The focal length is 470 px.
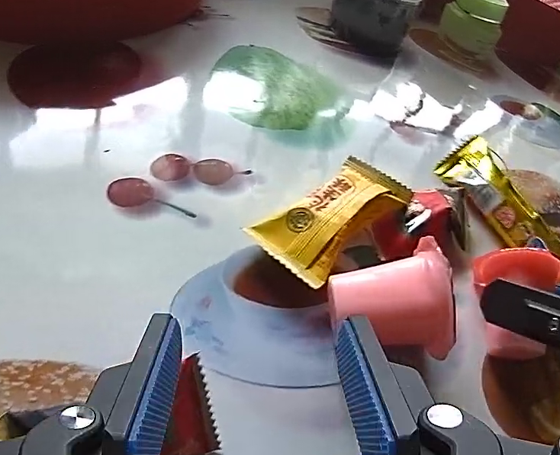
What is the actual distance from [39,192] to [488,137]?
292mm

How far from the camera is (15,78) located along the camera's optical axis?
0.234 metres

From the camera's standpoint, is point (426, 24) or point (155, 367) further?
point (426, 24)

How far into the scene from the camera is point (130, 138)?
22.5cm

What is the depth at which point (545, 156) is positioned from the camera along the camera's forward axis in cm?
32.2

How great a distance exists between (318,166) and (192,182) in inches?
2.70

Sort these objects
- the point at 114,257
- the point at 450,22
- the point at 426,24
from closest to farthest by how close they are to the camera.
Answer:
the point at 114,257
the point at 450,22
the point at 426,24

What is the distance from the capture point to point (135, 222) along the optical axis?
194 millimetres

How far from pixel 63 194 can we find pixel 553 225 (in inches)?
11.16

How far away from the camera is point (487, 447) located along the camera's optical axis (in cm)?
6.9

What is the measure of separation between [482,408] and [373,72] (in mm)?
244

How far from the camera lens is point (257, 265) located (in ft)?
0.642

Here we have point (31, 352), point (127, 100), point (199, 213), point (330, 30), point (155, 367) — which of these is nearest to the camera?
point (155, 367)

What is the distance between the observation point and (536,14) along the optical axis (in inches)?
16.62

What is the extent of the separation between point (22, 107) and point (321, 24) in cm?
25.0

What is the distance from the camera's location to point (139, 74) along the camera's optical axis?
0.857ft

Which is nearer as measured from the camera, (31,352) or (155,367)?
(155,367)

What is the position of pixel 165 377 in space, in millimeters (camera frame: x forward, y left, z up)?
(99, 25, -34)

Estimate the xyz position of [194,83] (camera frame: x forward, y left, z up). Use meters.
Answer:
(0.266, 0.050, 0.085)

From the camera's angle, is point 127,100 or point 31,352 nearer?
point 31,352

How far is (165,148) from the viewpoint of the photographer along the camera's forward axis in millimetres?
227

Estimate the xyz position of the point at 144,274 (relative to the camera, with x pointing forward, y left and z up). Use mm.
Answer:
(179, 53, -19)

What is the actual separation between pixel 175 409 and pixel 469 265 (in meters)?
0.164
